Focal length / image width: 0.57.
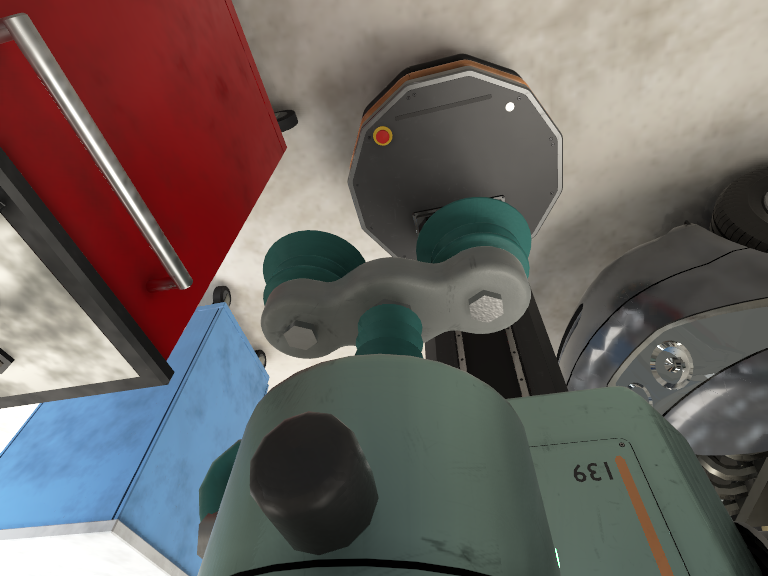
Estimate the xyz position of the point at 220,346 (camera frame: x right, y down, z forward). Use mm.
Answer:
(-565, 202, 1541)

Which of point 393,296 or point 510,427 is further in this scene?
point 393,296

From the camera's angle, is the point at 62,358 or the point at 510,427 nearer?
the point at 510,427

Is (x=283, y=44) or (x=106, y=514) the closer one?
(x=106, y=514)

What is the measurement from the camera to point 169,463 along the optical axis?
3.946 ft

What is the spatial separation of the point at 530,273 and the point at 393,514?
168.8cm

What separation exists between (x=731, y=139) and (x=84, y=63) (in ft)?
5.279

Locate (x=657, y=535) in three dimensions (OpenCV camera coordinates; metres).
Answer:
(0.209, 0.189, 0.340)

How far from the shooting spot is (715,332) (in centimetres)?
102.9

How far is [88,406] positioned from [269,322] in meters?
1.541

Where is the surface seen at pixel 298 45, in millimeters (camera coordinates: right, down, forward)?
(-232, -659, 1211)

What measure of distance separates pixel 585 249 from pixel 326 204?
36.23 inches

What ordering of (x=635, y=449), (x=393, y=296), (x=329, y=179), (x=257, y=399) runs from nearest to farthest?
(x=393, y=296), (x=635, y=449), (x=329, y=179), (x=257, y=399)

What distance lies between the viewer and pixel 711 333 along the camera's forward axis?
1.034 meters

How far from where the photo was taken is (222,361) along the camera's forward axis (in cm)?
153.8

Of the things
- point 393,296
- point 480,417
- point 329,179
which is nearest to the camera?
point 480,417

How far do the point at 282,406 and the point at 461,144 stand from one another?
44.20 inches

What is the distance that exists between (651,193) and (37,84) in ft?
5.136

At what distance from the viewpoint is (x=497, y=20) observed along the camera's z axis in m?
1.159

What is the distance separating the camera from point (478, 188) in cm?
117.5

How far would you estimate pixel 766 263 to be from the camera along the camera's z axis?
1014 mm

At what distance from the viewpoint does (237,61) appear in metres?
0.998

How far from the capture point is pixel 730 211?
4.004 ft
